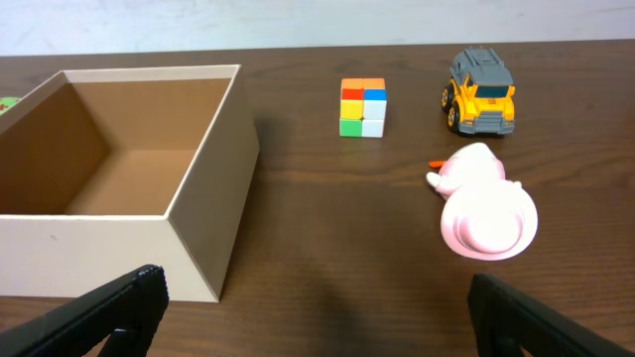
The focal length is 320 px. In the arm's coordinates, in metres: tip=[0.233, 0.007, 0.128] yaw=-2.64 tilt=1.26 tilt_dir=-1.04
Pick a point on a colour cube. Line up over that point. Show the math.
Colour cube: at (362, 106)
Going straight down, the gripper lands: below the image
Gap right in the image ≈ 0.040 m
Gap up in the image ≈ 0.262 m
Image right, in the arm's axes = (cos(yaw), sin(yaw)) = (cos(-2.64), sin(-2.64)) = (-0.877, -0.481)
Image up, in the arm's axes = (-sin(yaw), cos(yaw)) = (0.481, -0.877)
Move = gap right * image right + gap up * image up = 0.040 * (-0.877, -0.481) + 0.262 * (0.481, -0.877) = (0.091, -0.249) m
New position = tip + move = (0.233, 0.007) + (0.091, -0.249) = (0.324, -0.242) m
Length of the move = sqrt(0.091^2 + (-0.249)^2) = 0.265 m
Lined up already (within 0.02 m)? 0.265 >= 0.02, so no
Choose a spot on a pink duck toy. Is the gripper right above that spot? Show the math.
Pink duck toy: at (486, 202)
Going straight down, the gripper lands: below the image
Gap right in the image ≈ 0.113 m
Gap up in the image ≈ 0.110 m
Image right, in the arm's axes = (cos(yaw), sin(yaw)) = (cos(-2.64), sin(-2.64)) = (-0.877, -0.481)
Image up, in the arm's axes = (-sin(yaw), cos(yaw)) = (0.481, -0.877)
Move = gap right * image right + gap up * image up = 0.113 * (-0.877, -0.481) + 0.110 * (0.481, -0.877) = (-0.046, -0.151) m
New position = tip + move = (0.233, 0.007) + (-0.046, -0.151) = (0.187, -0.144) m
Length of the move = sqrt((-0.046)^2 + (-0.151)^2) = 0.158 m
Lined up (within 0.02 m)? 0.158 >= 0.02, so no
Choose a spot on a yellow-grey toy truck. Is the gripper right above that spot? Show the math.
Yellow-grey toy truck: at (481, 91)
Going straight down, the gripper lands: below the image
Gap right in the image ≈ 0.164 m
Gap up in the image ≈ 0.261 m
Image right, in the arm's axes = (cos(yaw), sin(yaw)) = (cos(-2.64), sin(-2.64)) = (-0.877, -0.481)
Image up, in the arm's axes = (-sin(yaw), cos(yaw)) = (0.481, -0.877)
Move = gap right * image right + gap up * image up = 0.164 * (-0.877, -0.481) + 0.261 * (0.481, -0.877) = (-0.018, -0.308) m
New position = tip + move = (0.233, 0.007) + (-0.018, -0.308) = (0.215, -0.301) m
Length of the move = sqrt((-0.018)^2 + (-0.308)^2) = 0.309 m
Lined up (within 0.02 m)? 0.309 >= 0.02, so no
